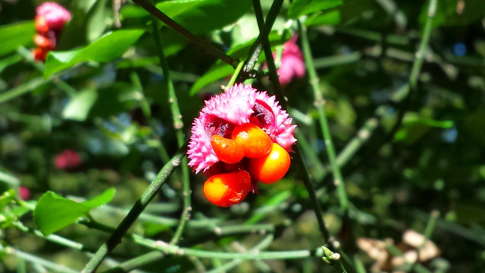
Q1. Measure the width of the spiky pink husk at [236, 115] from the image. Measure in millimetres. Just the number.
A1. 16

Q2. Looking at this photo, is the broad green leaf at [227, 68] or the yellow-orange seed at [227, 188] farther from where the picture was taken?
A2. broad green leaf

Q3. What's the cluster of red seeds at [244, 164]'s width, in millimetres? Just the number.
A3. 14

